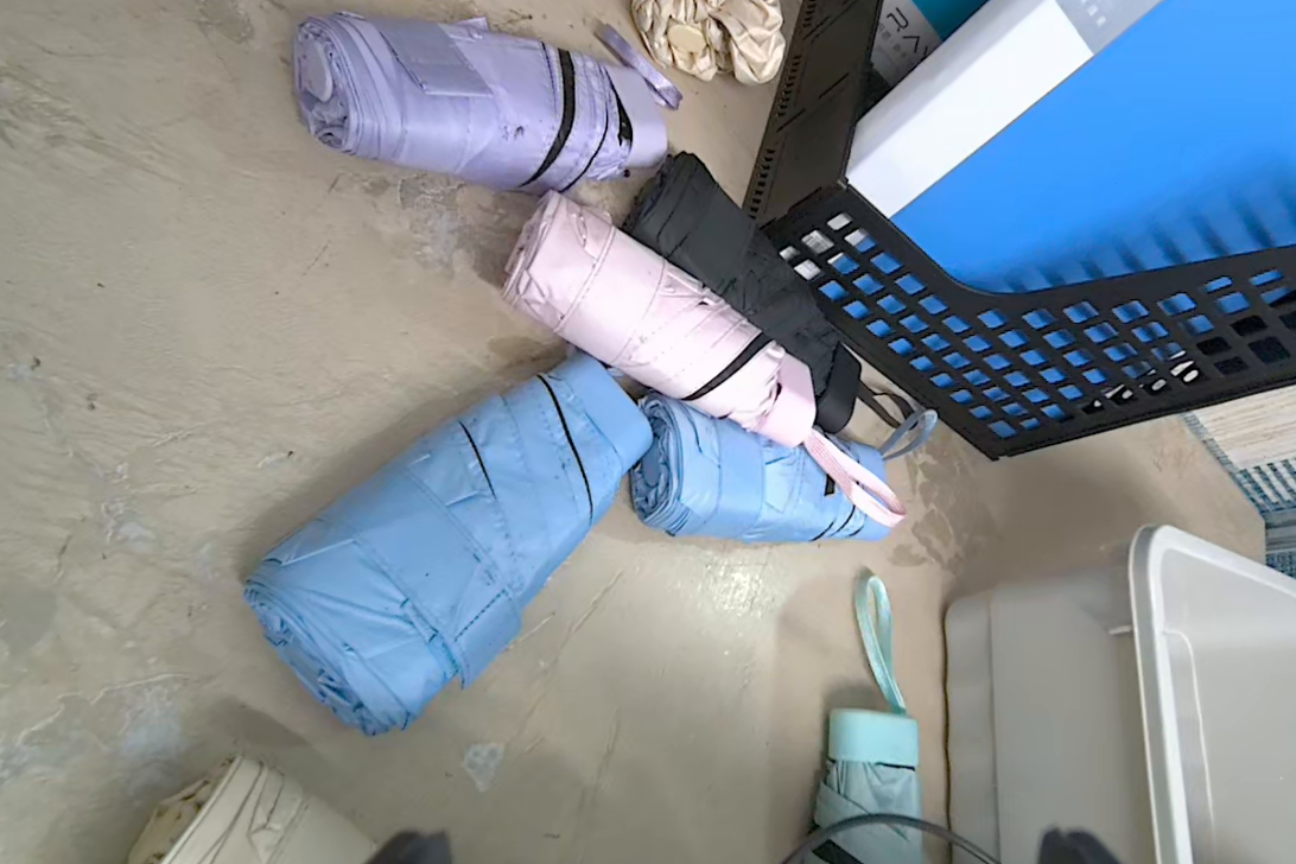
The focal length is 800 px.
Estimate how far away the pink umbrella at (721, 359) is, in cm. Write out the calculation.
True span ≈ 4.5 cm
Opposite edges: (692, 405), (747, 320)
Apparent span = √((747 − 692)² + (405 − 320)²) = 101 px
Depth = focal length × true span / apparent span = 800 × 4.5 / 101 = 35.6 cm
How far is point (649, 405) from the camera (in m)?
0.369
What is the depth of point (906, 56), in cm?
48.0
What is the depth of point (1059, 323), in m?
0.450
